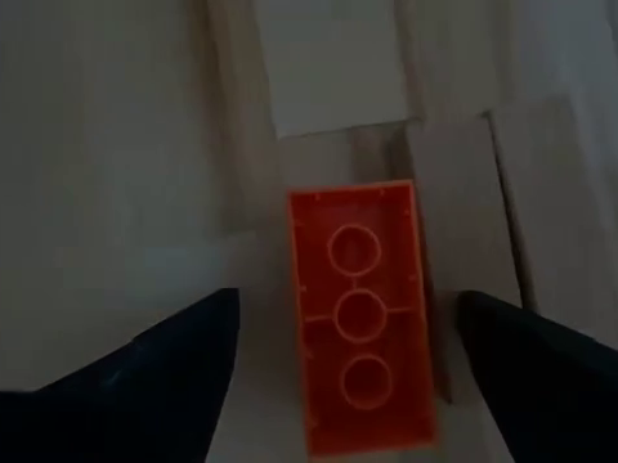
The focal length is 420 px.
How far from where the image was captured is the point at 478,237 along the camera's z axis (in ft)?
0.38

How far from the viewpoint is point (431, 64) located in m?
0.13

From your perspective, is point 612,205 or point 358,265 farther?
point 612,205

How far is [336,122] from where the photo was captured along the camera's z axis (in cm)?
12.5

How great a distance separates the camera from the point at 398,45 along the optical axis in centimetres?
12.8

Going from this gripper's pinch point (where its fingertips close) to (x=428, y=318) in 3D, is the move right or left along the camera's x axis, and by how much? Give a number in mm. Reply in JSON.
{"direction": "right", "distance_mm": 20}

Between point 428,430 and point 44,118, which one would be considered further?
point 44,118

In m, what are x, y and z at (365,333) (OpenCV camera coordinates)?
(0.013, 0.024, 0.099)

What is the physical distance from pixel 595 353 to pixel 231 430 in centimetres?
9.3

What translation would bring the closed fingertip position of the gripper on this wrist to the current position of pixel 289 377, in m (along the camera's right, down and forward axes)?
(-0.018, 0.023, 0.010)

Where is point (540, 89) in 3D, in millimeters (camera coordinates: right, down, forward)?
(72, -45, 129)

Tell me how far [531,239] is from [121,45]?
136mm

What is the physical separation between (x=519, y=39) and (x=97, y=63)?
129mm

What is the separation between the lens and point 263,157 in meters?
0.12

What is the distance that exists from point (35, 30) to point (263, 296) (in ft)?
0.34

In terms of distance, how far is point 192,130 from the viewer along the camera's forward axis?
0.404 feet

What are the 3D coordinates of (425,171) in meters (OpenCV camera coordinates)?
(0.033, -0.017, 0.116)

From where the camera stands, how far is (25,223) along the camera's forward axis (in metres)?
0.12

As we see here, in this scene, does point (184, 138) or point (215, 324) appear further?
point (184, 138)

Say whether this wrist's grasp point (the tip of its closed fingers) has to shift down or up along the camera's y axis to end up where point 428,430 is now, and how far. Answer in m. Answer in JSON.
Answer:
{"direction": "down", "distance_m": 0.028}

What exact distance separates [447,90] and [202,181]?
0.260 ft

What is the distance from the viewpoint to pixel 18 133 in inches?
4.75

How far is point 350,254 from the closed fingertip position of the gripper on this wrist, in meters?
0.02

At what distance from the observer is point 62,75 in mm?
122

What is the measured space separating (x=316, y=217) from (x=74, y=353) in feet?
0.26
